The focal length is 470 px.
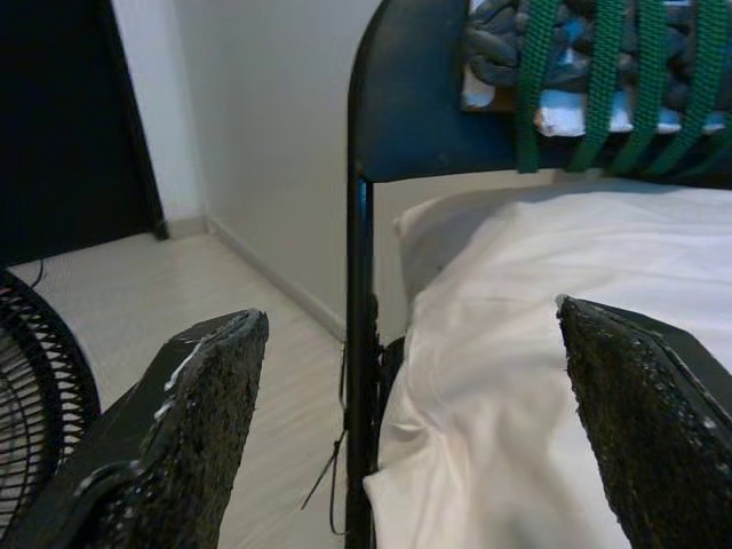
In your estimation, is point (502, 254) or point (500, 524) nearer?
point (500, 524)

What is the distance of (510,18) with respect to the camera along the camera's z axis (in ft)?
0.960

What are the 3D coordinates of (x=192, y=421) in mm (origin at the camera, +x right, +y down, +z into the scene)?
(-26, 22, 68)

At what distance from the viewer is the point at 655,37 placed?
28.3 centimetres

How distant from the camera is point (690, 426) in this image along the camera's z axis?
0.202 ft

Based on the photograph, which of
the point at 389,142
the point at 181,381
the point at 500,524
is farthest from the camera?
the point at 389,142

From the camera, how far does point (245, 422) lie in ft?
0.314

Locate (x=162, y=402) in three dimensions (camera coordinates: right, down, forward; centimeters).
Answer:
(-2.9, 1.8, 6.5)

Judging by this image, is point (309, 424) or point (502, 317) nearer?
point (502, 317)

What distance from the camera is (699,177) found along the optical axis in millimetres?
348

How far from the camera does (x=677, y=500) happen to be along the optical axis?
65mm

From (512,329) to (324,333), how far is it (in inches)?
36.25

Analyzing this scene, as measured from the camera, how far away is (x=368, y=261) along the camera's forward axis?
0.350 meters

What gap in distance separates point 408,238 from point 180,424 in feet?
1.371

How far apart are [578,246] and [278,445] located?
74.0cm

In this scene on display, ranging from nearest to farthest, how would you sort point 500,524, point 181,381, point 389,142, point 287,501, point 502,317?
point 181,381 < point 500,524 < point 502,317 < point 389,142 < point 287,501

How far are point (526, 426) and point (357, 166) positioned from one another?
235 millimetres

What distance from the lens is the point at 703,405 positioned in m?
0.062

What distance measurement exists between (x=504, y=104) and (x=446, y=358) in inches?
7.47

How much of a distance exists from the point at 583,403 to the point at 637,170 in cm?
32.3

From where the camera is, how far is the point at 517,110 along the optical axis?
12.30 inches

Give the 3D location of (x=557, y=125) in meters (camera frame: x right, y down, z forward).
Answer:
(0.127, -0.101, 0.312)

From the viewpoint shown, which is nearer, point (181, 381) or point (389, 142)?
point (181, 381)
